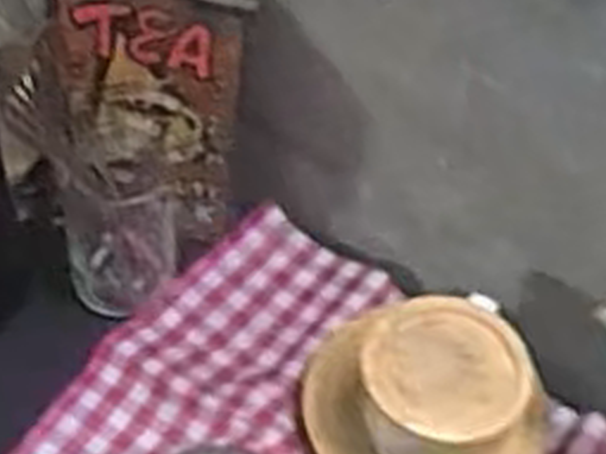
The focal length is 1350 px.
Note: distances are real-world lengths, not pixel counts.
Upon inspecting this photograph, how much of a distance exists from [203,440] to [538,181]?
0.886 feet

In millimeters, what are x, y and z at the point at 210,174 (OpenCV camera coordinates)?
(-66, -37, 954)

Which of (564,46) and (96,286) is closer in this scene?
(564,46)

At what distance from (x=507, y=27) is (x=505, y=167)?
0.111 metres

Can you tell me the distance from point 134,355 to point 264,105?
7.59 inches

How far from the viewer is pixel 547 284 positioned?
0.895 metres

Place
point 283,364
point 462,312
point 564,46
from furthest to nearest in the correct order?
point 283,364 → point 462,312 → point 564,46

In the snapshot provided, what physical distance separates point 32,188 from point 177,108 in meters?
0.134

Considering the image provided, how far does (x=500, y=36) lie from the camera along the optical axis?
30.20 inches

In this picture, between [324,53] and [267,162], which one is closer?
[324,53]

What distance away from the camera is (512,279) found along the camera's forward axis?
2.998 feet

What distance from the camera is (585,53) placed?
0.734 meters

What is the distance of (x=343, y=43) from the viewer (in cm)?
85.6

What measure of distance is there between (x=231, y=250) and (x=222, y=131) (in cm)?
9.5

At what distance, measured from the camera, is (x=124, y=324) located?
0.932 metres

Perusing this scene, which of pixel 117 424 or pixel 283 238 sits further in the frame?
pixel 283 238

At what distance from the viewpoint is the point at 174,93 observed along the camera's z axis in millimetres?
909

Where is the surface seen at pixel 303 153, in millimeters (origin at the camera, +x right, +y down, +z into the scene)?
(0, -51, 937)

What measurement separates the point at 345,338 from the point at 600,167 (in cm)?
20.9

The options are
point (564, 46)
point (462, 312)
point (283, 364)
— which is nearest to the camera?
point (564, 46)

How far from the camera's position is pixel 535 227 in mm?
860

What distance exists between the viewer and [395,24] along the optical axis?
817mm

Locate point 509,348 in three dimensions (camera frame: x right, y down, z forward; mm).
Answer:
(124, 73, 821)
